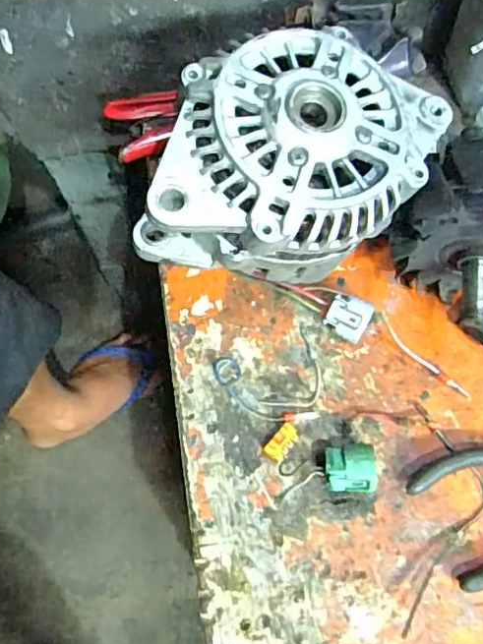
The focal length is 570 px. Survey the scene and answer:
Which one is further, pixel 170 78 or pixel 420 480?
pixel 170 78

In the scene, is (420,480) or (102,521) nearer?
(420,480)

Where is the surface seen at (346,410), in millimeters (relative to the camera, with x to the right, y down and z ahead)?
(66, 54, 376)

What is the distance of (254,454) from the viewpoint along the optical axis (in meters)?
0.365

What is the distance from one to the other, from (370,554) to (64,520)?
0.578 m

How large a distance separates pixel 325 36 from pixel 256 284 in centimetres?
16.9

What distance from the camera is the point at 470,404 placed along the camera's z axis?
37.8 cm

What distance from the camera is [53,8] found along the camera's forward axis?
1.361 ft

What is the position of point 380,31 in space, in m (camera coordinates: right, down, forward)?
(0.096, -0.204, 0.382)

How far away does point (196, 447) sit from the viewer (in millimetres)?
367

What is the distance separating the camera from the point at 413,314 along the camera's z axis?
40.3cm

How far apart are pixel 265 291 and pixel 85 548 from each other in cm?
55.4

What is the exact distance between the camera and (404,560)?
0.345 metres

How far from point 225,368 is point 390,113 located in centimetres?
18.7

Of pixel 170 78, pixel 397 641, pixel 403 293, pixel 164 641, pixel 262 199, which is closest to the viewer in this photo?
pixel 262 199

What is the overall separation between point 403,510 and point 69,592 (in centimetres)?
58.2

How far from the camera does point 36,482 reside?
0.825 m

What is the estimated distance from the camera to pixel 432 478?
13.78 inches

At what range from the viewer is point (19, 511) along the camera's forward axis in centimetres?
81.5

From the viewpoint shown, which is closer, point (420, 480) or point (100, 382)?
point (420, 480)

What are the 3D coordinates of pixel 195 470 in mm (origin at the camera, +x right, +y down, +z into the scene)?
(-29, 88, 362)

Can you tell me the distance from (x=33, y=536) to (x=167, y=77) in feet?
2.087

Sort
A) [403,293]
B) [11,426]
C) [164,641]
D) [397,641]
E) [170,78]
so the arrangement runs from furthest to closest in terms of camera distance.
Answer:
[11,426]
[164,641]
[170,78]
[403,293]
[397,641]
